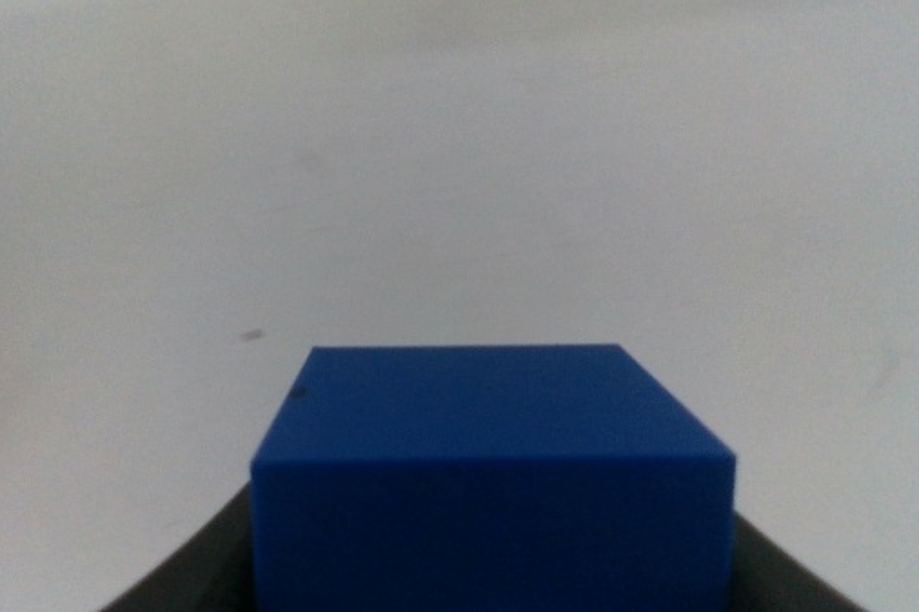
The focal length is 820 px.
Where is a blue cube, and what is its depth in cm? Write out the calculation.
Location: (493, 482)
Opposite edges: (253, 495), (732, 495)
Size in the image = 732 - 253 = 479 px
True size ≈ 5.2 cm
Depth = focal length × true size / size in the image = 820 × 5.2 / 479 = 8.9 cm
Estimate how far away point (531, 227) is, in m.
0.272
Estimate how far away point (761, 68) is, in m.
0.274
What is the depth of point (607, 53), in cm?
27.1
